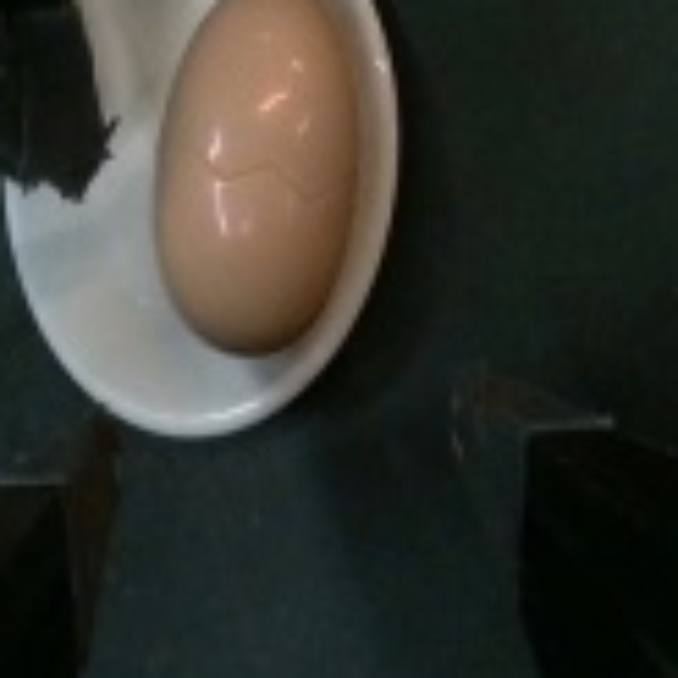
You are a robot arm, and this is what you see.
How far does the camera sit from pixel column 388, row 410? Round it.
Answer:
21 centimetres
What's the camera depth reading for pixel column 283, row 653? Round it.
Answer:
21 centimetres
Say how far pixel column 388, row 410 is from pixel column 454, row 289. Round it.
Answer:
3 centimetres
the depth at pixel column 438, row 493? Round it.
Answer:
21 centimetres
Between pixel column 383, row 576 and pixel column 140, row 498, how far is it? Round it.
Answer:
6 centimetres
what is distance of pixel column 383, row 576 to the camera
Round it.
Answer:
21 centimetres
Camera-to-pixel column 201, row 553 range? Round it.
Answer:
22 centimetres
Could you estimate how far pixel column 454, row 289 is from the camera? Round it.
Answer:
20 centimetres
